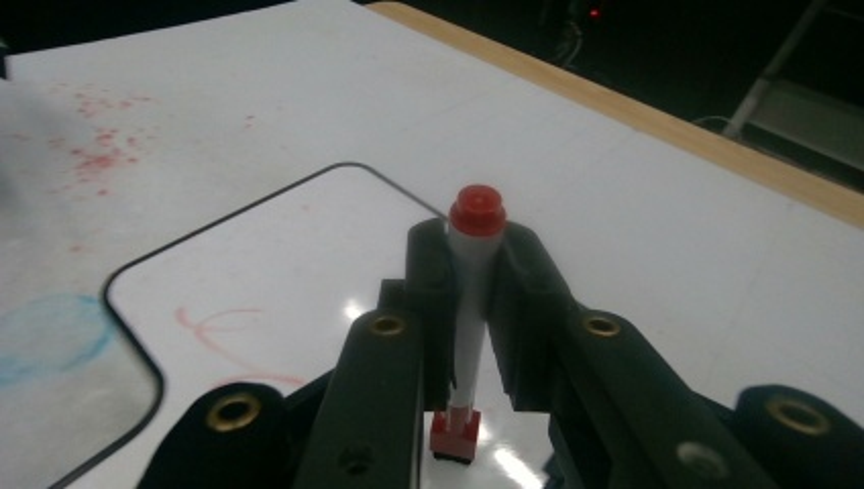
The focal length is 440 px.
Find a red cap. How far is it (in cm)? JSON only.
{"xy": [477, 216], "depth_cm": 8.8}
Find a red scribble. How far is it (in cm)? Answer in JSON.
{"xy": [202, 329], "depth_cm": 19.1}
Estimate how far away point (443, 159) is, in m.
0.306
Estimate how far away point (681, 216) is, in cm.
28.5
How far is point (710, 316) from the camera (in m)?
0.227
